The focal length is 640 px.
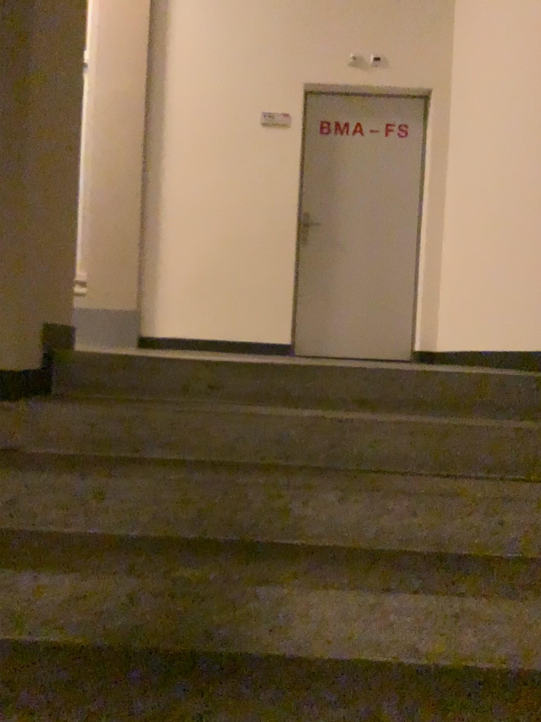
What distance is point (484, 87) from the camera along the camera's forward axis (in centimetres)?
386

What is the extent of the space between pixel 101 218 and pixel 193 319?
3.28 feet

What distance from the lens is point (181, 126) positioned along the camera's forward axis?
472cm

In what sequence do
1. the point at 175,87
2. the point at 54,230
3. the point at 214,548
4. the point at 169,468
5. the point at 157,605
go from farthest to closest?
the point at 175,87, the point at 54,230, the point at 169,468, the point at 214,548, the point at 157,605

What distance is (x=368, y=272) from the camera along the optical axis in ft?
15.9

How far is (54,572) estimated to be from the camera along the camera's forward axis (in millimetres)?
1458

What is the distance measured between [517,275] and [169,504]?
2350 millimetres

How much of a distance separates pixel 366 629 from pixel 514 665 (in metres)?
0.34

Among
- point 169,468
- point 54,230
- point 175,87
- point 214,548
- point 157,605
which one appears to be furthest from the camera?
point 175,87

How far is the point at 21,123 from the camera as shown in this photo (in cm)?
204

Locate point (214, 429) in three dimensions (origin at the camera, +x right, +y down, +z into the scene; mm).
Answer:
(-184, 226, 2097)

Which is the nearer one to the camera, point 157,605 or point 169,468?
point 157,605

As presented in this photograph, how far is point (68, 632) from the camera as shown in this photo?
1.43m

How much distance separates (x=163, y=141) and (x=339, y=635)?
13.3 ft

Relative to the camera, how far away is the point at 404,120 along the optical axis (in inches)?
192

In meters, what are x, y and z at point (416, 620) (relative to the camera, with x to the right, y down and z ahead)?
(0.33, 0.58, 1.45)

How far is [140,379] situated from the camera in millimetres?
2344

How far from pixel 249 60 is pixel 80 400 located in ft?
11.5

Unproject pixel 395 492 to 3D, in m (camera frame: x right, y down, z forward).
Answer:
(0.34, 0.36, 1.76)

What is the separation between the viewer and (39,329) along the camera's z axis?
86.8 inches

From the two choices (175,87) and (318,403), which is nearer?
(318,403)

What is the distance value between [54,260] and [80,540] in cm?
102

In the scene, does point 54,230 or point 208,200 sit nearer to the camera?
point 54,230
